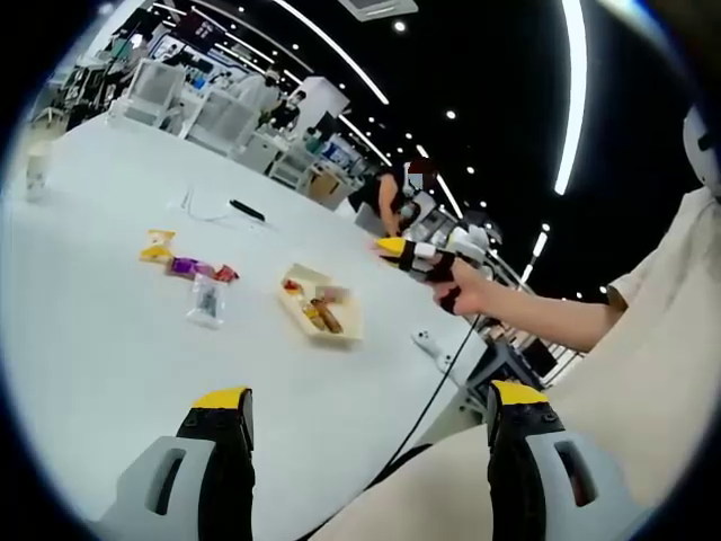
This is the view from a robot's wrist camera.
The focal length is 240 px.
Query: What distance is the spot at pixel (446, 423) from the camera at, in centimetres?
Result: Around 191.6 centimetres
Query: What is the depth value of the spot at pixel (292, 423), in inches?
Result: Around 9.8 inches
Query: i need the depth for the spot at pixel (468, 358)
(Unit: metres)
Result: Around 1.007 metres
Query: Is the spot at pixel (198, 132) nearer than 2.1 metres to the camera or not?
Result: Yes
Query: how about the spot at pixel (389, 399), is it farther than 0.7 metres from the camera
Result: No
